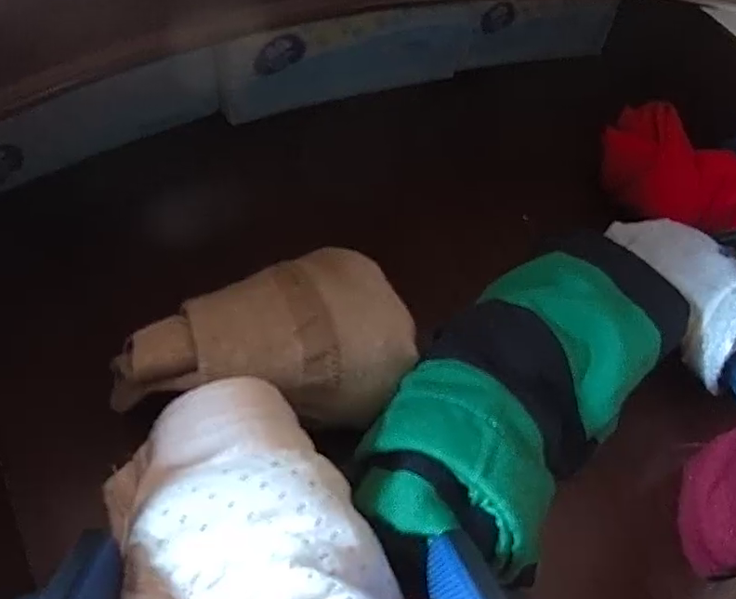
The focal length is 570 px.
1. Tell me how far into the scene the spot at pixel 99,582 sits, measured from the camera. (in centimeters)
Its depth is about 8.4 centimeters.
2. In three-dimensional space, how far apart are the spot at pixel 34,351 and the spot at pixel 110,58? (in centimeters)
~12.4 centimeters
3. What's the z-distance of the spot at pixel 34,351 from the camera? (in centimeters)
It's 20.6 centimeters away.
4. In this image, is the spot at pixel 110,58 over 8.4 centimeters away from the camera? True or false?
True
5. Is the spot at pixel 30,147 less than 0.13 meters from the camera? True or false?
False
